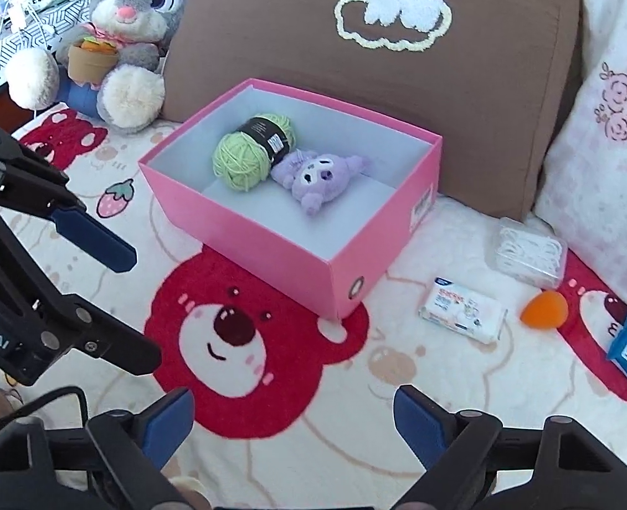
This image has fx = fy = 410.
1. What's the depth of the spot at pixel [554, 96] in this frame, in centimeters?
I'd estimate 36.8 centimeters.
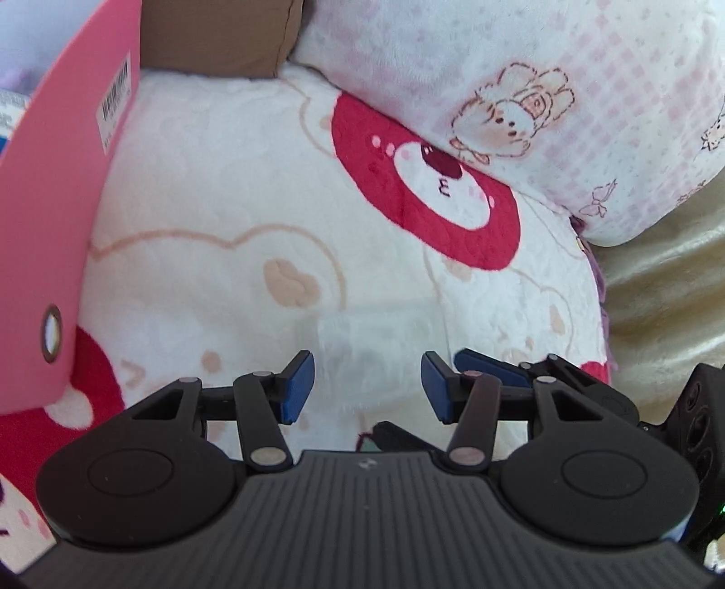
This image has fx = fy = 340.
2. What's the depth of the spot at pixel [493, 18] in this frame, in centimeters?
I'd estimate 18.1 centimeters.
